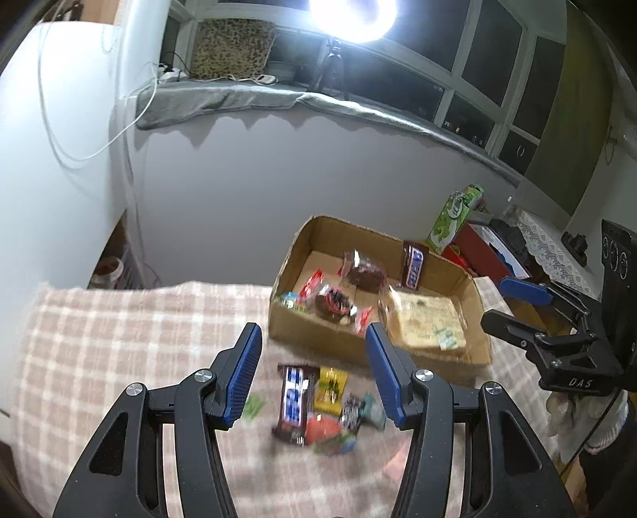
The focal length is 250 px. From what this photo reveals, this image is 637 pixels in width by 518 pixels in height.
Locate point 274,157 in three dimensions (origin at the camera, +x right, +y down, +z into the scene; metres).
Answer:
(-0.101, -0.277, 0.585)

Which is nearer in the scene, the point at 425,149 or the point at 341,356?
the point at 341,356

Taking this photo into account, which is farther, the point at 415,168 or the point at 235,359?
the point at 415,168

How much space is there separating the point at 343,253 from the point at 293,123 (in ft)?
1.27

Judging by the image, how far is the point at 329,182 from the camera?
2.218 ft

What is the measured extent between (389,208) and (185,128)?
67.3 cm

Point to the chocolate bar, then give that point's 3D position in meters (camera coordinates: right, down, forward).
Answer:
(293,397), at (-0.018, 0.116, 0.195)

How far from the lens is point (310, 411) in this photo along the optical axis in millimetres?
190

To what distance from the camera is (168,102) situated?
39.8 cm

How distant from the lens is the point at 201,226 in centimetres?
66.3

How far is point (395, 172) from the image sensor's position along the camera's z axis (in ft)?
2.30

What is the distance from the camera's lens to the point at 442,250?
889mm

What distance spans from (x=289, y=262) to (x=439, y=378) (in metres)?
0.21

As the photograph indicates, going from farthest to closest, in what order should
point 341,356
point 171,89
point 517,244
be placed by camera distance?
point 517,244, point 171,89, point 341,356

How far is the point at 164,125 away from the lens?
17.15 inches

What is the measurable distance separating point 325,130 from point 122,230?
2.135 feet

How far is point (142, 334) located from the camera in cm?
21.1

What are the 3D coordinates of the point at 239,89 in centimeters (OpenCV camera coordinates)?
(-17.2, -40.3, 43.9)
